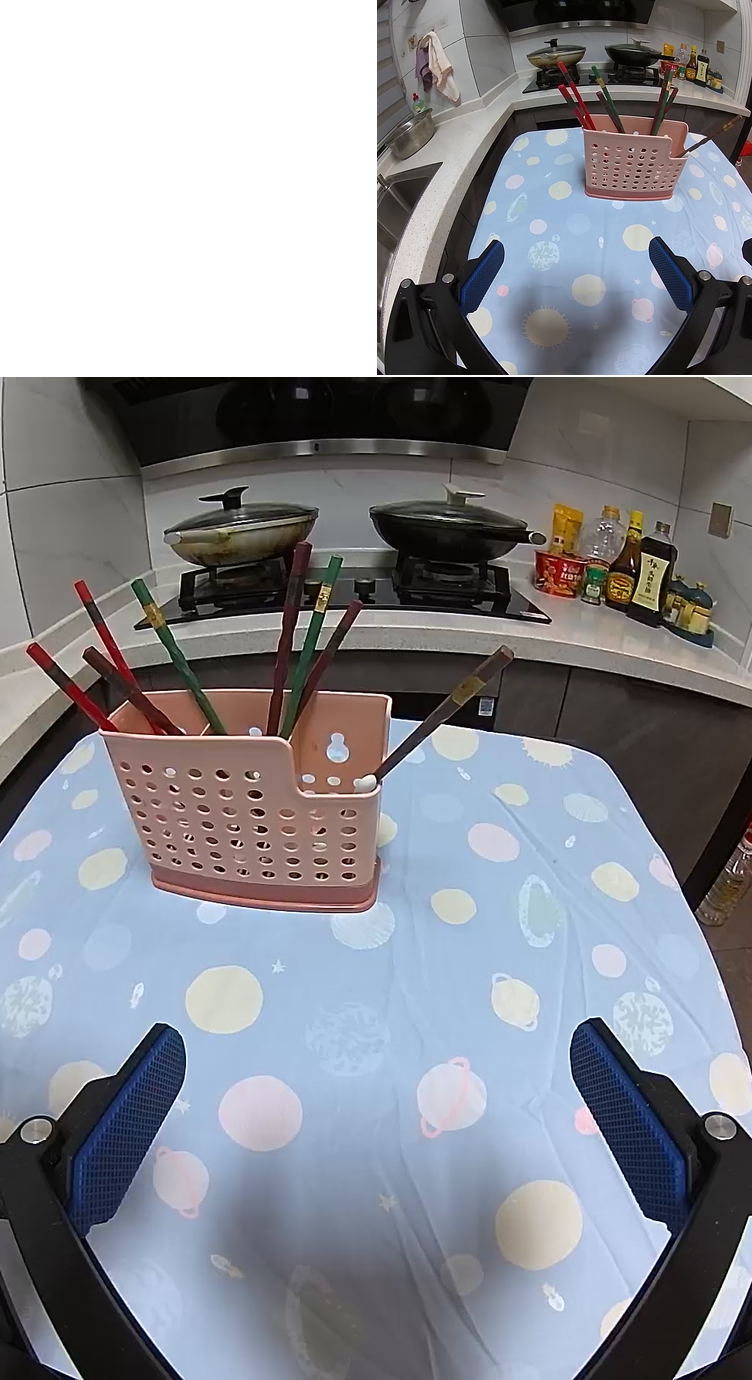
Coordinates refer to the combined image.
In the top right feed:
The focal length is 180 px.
From where this photo was taken, how far away is pixel <443, 84>? -> 55.1cm
ok so pixel <674, 306> and the tablecloth at <574, 225>, which one is further away from the camera in this shot -> the tablecloth at <574, 225>
Range to pixel <663, 251>? -> 8.0cm
What's the camera's distance to the basket at <634, 166>? -> 27.2cm
Is pixel <594, 259> in front of pixel <554, 223>, as seen from the camera? Reply YES or NO. -> YES
